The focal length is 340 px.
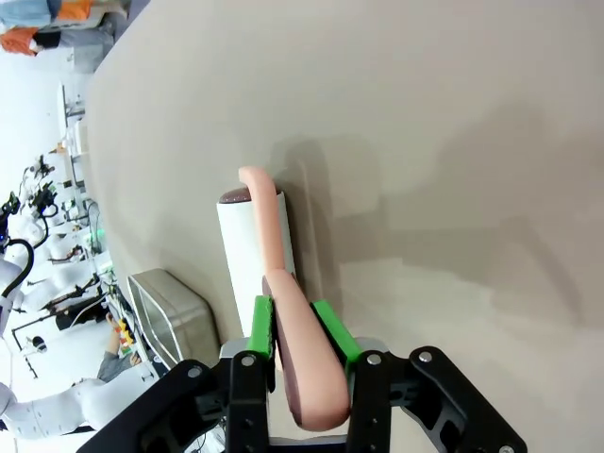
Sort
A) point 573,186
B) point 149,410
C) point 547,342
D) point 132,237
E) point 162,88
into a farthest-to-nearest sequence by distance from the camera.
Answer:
point 132,237 > point 162,88 > point 547,342 > point 573,186 > point 149,410

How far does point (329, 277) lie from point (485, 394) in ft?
0.40

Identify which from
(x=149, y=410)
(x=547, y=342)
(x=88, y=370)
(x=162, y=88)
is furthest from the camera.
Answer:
(x=88, y=370)

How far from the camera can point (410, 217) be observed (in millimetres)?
165

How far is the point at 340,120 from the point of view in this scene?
0.18 metres

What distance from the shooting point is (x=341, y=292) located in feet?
0.71

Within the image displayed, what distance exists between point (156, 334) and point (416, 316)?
45.3 cm

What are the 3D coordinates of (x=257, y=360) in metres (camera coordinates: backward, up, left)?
(-0.106, -0.041, 0.015)

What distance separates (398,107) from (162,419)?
0.16 m

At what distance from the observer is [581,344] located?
0.359 ft

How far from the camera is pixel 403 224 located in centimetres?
16.8

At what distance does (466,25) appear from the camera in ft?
0.37

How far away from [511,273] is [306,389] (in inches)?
3.99

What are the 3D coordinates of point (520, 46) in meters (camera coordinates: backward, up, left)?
(-0.100, 0.073, -0.085)

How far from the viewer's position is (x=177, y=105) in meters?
0.32

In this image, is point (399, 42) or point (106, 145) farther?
point (106, 145)

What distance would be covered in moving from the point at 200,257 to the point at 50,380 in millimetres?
4053

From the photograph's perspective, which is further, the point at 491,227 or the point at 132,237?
the point at 132,237

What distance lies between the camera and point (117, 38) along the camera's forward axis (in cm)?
298.8

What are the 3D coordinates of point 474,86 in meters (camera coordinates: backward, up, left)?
(-0.121, 0.061, -0.071)

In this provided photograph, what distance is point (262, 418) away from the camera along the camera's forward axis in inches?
3.21

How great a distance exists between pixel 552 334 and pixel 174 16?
0.40 m

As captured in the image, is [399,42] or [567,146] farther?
[399,42]
